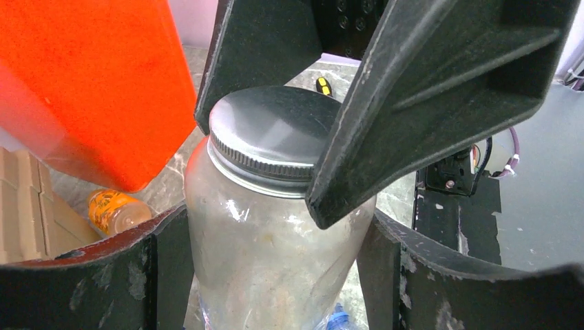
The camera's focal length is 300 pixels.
- Which way should I push the bottle @ <118, 212> to get it closer to the metal lid: right or left, from the camera's view?
- right
- If the rule is 'grab the bottle @ <118, 212> unless it is farther from the camera than the metal lid', should the bottle @ <118, 212> be grabbed?
- no
- After turning this image 90 degrees to the left, is the bottle @ <118, 212> in the top or bottom half?
- bottom
- For which would a laser rangefinder at the camera measure a longer light flight time: the bottle @ <118, 212> or the metal lid?
- the bottle
